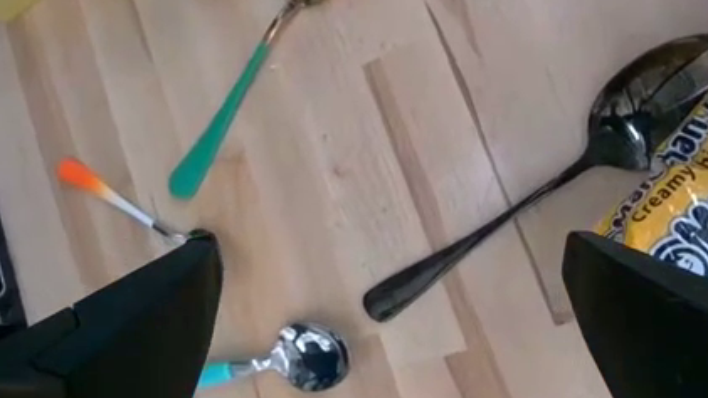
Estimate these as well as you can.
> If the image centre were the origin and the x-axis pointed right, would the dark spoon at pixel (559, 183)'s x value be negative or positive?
Positive
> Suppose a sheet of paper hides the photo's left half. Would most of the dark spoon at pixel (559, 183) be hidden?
No
